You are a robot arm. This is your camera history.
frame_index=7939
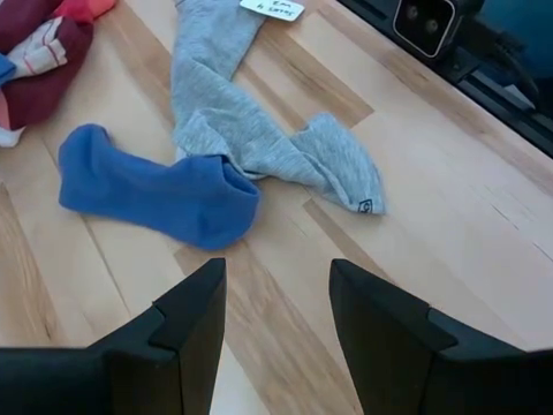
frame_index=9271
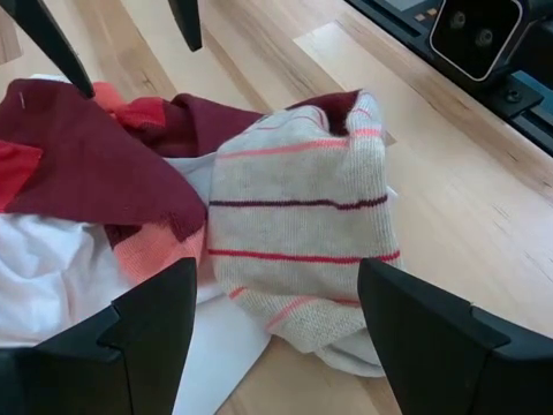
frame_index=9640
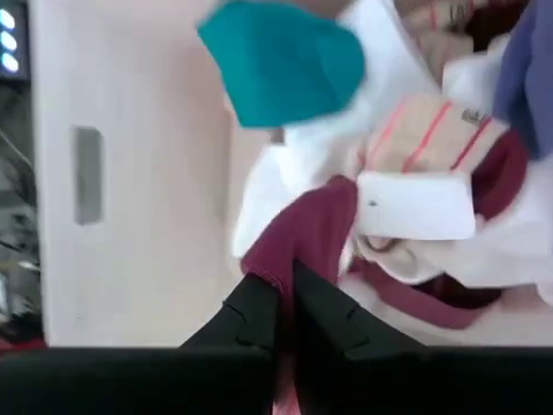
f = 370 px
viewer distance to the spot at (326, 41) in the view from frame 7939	0.31m.
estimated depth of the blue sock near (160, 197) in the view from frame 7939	0.24m.
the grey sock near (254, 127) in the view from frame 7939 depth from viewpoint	0.26m.
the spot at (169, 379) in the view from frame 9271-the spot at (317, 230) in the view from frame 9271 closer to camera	The spot at (169, 379) in the view from frame 9271.
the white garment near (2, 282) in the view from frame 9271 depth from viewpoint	0.12m.
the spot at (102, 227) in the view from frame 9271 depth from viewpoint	0.17m.
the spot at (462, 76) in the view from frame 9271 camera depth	0.22m.
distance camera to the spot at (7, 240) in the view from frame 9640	2.71m.
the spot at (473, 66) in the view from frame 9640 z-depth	0.21m.
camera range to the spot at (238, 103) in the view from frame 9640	0.26m.
